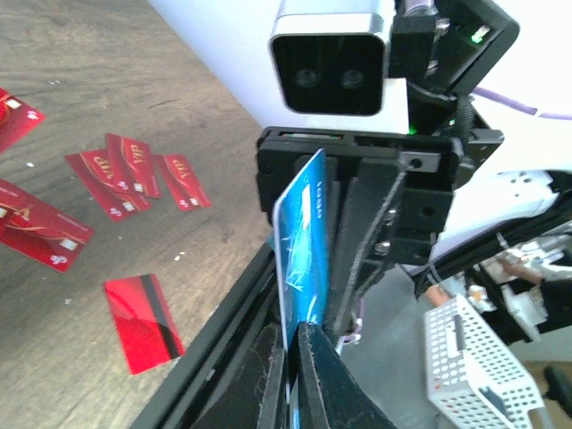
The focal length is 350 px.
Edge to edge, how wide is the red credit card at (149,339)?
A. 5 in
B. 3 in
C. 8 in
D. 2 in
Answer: D.
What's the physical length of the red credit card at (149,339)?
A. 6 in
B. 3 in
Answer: B.
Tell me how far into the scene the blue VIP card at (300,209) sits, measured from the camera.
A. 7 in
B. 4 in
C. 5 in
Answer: B.
